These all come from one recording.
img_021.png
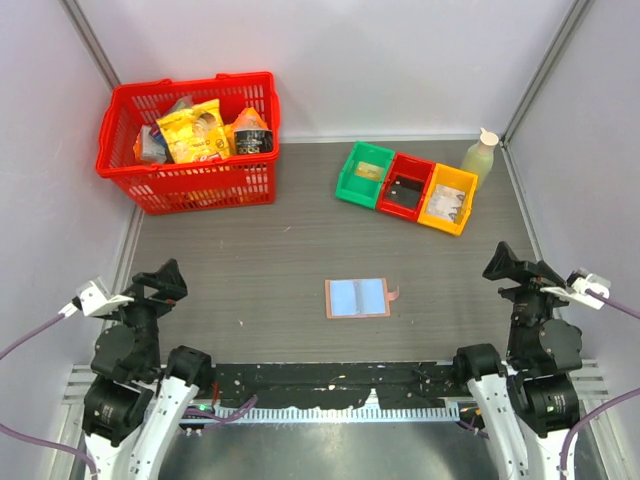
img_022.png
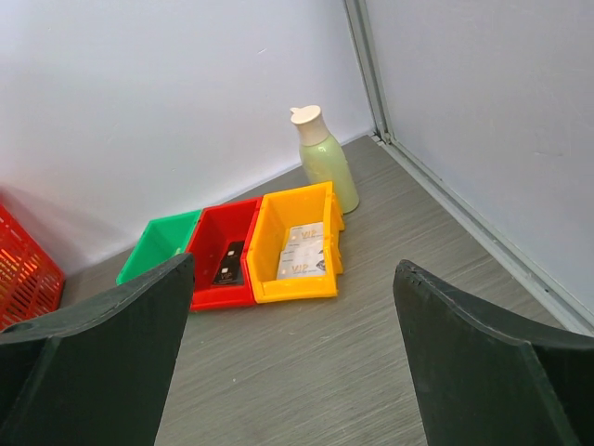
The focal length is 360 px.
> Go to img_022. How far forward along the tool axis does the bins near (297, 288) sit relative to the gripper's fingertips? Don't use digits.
sixteen centimetres
